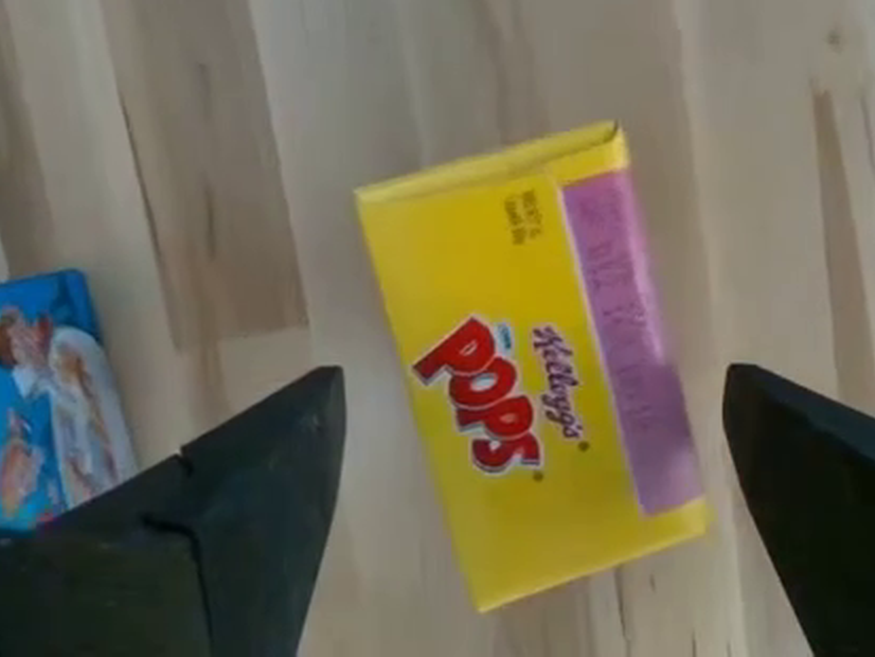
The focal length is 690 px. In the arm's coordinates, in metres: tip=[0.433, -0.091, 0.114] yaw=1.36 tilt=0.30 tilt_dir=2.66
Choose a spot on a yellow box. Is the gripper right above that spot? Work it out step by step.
Yellow box: pixel (503, 232)
Going straight down, the gripper lands at: (546, 393)
Gap right in the image ~ -0.007 m
Gap up in the image ~ 0.025 m
Image right, in the arm's axes = (cos(yaw), sin(yaw)) = (cos(1.36), sin(1.36)) = (0.209, 0.978)
Image up, in the arm's axes = (-sin(yaw), cos(yaw)) = (-0.978, 0.209)
Move = gap right * image right + gap up * image up = -0.007 * (0.209, 0.978) + 0.025 * (-0.978, 0.209) = (-0.026, -0.002) m
New position = tip + move = (0.433, -0.091) + (-0.026, -0.002) = (0.407, -0.093) m
Length of the move = sqrt((-0.026)**2 + (-0.002)**2) = 0.026 m
Lined up (within 0.02 m)? 0.026 >= 0.02, so no
